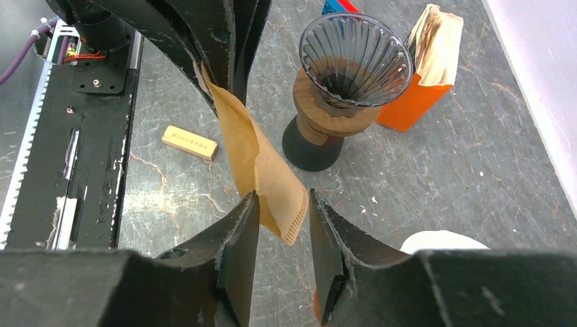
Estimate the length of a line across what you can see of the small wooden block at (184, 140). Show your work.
Real size: about 7.7 cm
Edge pixels: (164, 133), (215, 152)
Size in pixels = sqrt((215 - 164)^2 + (152 - 133)^2) = 54 px
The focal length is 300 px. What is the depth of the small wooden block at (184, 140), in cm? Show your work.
Distance = focal length * real size / size in pixels = 300 * 7.7 / 54 = 42.8 cm
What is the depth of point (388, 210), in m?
0.437
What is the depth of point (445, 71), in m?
0.384
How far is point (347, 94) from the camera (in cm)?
33.8
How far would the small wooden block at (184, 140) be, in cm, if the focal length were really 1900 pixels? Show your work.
Distance = focal length * real size / size in pixels = 1900 * 7.7 / 54 = 270.9 cm
